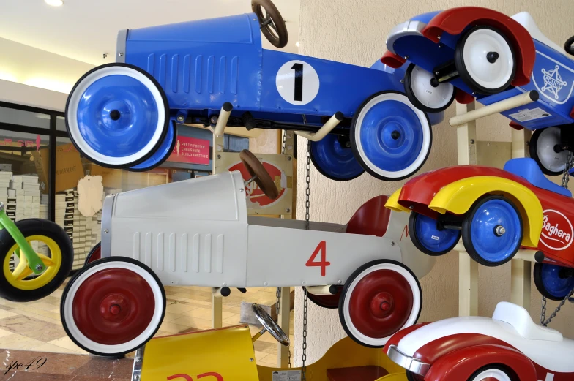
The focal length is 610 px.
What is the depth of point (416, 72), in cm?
128.9
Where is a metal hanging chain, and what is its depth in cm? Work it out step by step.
Location: (305, 291)
Opposite edges: (303, 379), (307, 140)
Size in the image = √((307 − 303)² + (379 − 140)²) = 239 px
Actual size ≈ 62.3 cm
Distance = focal length × actual size ÷ size in the image = 610 × 62.3 ÷ 239 = 159.0 cm
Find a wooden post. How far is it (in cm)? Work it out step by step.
Location: (463, 257)
Opposite edges: (466, 104), (468, 315)
Size in the image = √((468 − 466)² + (315 − 104)²) = 211 px
Actual size ≈ 49.4 cm
Distance = focal length × actual size ÷ size in the image = 610 × 49.4 ÷ 211 = 142.8 cm
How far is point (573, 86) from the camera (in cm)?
127.0
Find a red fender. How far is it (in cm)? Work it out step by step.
Location: (491, 20)
Opposite edges: (440, 12), (535, 55)
Size in the image = √((535 − 440)² + (55 − 12)²) = 104 px
Actual size ≈ 19.7 cm
Distance = focal length × actual size ÷ size in the image = 610 × 19.7 ÷ 104 = 115.5 cm
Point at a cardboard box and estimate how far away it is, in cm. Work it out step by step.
Location: (62, 167)
Opposite edges: (34, 159), (83, 173)
Size in the image = √((83 − 34)² + (173 − 159)²) = 51 px
Actual size ≈ 37.3 cm
Distance = focal length × actual size ÷ size in the image = 610 × 37.3 ÷ 51 = 446.1 cm
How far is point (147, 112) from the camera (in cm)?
123.7
